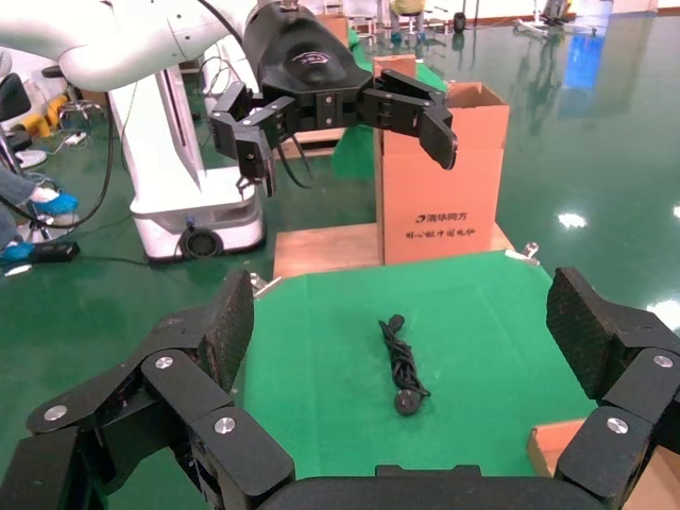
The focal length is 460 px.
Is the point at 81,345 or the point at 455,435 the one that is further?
the point at 81,345

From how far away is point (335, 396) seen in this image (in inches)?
26.93

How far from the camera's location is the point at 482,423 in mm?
623

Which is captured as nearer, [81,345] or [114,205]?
[81,345]

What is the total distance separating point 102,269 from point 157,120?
2.405ft

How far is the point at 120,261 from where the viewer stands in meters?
2.15

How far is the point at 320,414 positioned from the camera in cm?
66.0

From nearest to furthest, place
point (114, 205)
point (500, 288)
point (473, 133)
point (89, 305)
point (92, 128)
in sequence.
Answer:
point (500, 288) < point (473, 133) < point (89, 305) < point (114, 205) < point (92, 128)

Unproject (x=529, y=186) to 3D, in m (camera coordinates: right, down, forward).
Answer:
(1.019, -0.368, 2.419)

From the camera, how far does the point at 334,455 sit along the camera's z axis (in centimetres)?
60.6

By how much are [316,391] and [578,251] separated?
1630 mm

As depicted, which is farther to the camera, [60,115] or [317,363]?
[60,115]

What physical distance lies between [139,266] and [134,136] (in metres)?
0.58

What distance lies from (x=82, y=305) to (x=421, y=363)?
1.67m

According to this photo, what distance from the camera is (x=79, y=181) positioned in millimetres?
2850

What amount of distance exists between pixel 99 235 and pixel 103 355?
0.88 meters

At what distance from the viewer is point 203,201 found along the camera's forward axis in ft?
6.49

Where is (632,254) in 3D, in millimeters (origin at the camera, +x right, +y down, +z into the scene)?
(1233, -2, 1857)

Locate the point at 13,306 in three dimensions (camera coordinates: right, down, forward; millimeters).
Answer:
(-1319, 210, 1961)

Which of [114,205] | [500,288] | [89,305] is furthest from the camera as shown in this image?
[114,205]

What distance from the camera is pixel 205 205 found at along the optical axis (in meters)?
1.96

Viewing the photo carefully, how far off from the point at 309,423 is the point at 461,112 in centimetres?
97.8

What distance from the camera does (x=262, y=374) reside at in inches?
28.67
